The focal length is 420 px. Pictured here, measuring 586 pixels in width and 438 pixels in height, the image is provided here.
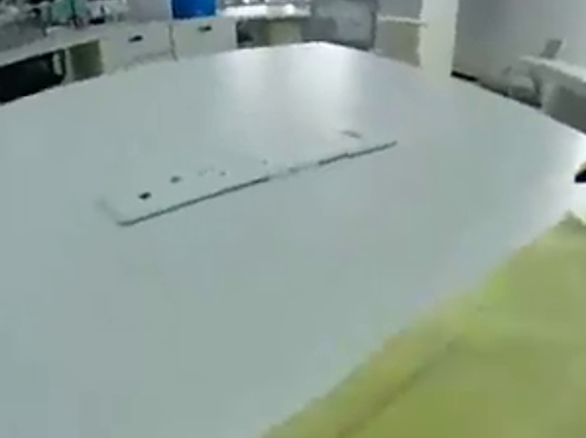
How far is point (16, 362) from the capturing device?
0.17 m

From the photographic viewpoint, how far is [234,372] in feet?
0.59

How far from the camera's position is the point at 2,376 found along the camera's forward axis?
0.16 meters

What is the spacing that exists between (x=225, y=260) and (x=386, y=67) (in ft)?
2.33

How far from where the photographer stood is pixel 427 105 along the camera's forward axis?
1.972ft

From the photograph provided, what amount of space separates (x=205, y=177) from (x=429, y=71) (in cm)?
70.2

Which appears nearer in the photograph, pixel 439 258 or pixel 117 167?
pixel 439 258

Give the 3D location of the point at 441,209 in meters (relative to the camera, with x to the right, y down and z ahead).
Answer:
(0.121, -0.011, 0.325)

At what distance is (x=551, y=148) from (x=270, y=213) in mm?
454

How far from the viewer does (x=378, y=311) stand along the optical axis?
8.71 inches

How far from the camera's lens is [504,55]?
4228 millimetres

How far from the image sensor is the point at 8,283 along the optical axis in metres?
0.22

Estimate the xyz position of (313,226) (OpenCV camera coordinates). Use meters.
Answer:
(0.014, 0.005, 0.291)

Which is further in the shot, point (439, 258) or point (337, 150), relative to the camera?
point (337, 150)

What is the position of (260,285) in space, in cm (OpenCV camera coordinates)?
(-1.8, 3.8, 23.5)

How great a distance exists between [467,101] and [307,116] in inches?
13.28

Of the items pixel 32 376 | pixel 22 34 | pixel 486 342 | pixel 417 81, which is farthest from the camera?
pixel 22 34

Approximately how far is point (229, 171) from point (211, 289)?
0.15 m

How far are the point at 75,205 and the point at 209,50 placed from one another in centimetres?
222.7

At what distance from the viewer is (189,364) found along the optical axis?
18.4cm

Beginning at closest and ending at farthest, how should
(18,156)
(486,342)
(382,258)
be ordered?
(486,342) → (382,258) → (18,156)

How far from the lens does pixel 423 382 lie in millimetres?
175

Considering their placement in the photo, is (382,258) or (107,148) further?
(107,148)
